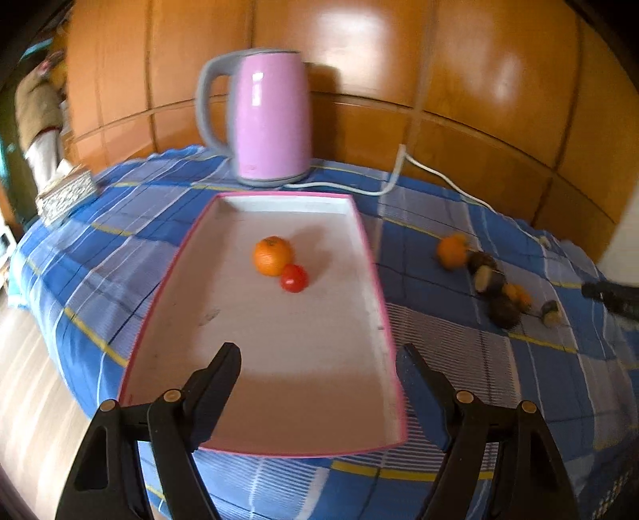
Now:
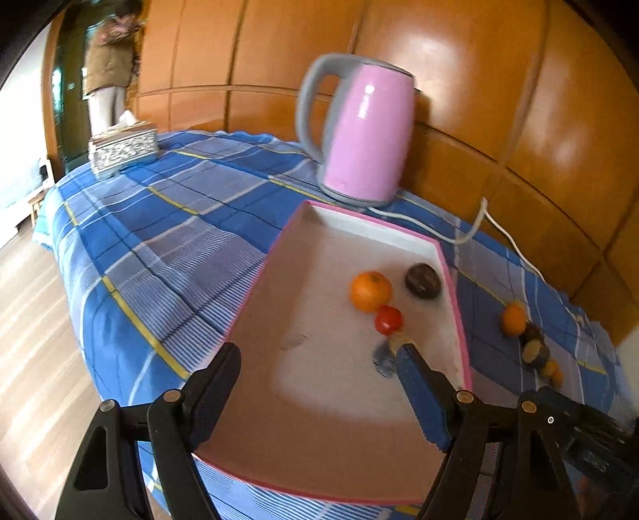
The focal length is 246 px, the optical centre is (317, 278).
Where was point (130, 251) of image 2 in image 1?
[82, 280]
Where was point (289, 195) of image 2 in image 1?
[208, 194]
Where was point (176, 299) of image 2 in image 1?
[118, 306]
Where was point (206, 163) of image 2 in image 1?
[139, 188]
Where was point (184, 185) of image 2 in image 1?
[122, 213]
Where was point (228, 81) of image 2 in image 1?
[149, 105]
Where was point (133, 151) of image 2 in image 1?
[75, 195]
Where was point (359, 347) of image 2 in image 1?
[270, 308]
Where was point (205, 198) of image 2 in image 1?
[139, 218]
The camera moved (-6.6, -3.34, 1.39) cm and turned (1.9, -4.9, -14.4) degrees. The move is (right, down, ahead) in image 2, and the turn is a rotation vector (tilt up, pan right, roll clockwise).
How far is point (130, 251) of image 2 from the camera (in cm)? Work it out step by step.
In image 1: (82, 280)
Lens distortion: too large to triangulate
Depth ≈ 23.0 cm
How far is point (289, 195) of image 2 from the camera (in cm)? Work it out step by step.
In image 1: (208, 194)
Lens distortion: too large to triangulate
Depth ≈ 37.9 cm
